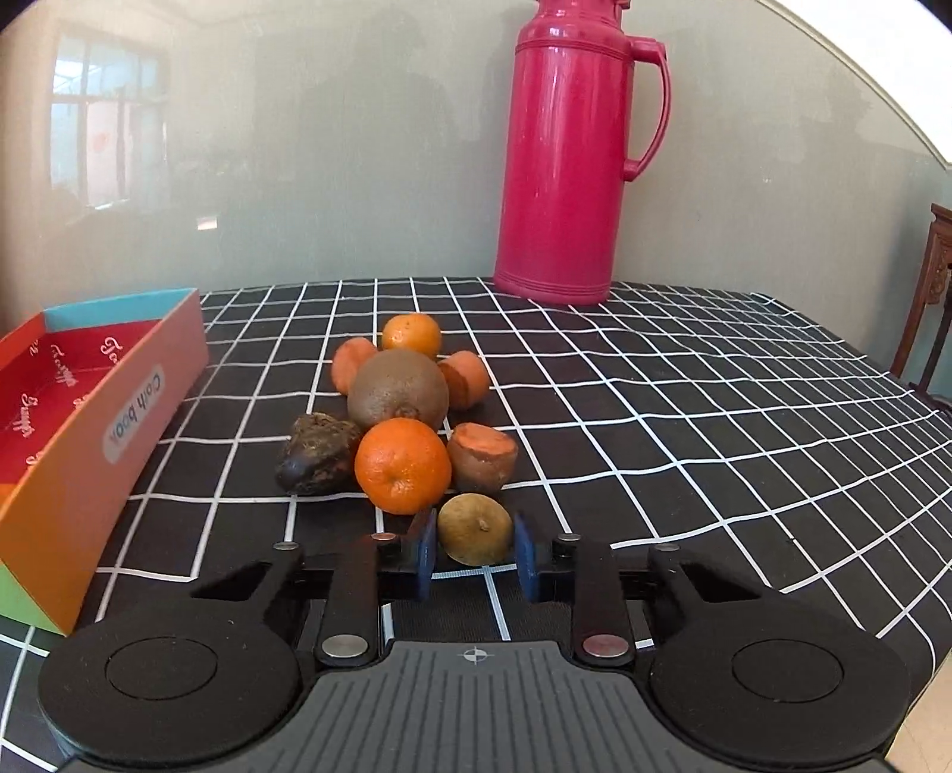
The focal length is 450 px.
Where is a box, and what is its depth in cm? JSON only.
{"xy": [97, 439], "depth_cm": 14.1}
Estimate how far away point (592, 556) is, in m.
0.09
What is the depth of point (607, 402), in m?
0.28
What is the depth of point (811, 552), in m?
0.17
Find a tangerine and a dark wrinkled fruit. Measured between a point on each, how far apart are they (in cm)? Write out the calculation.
Tangerine: pixel (401, 462), depth ≈ 16.7 cm
Dark wrinkled fruit: pixel (315, 462), depth ≈ 17.1 cm
Gap in the image plane ≈ 3.7 cm
Depth gap = 17.1 - 16.7 = 0.4 cm
Distance = √(gap in the image plane² + depth gap²) = √(3.7² + 0.4²) = 3.7 cm
